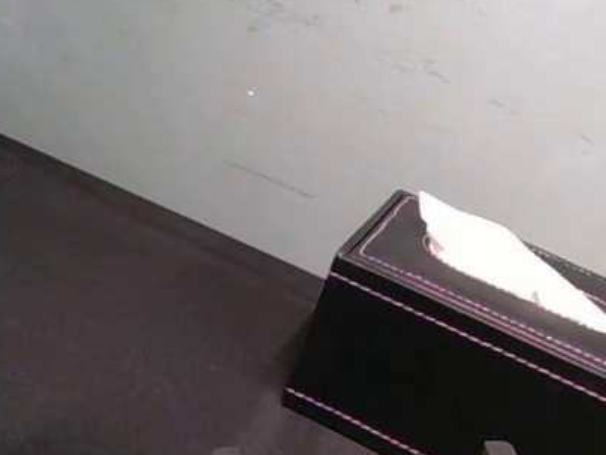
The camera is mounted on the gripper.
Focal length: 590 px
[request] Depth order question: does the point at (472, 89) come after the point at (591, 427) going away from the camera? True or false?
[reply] True.
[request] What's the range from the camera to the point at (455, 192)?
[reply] 64.1 cm.
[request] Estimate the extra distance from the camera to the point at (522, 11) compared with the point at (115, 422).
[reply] 30.6 cm.
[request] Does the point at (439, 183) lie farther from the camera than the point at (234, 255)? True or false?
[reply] True.
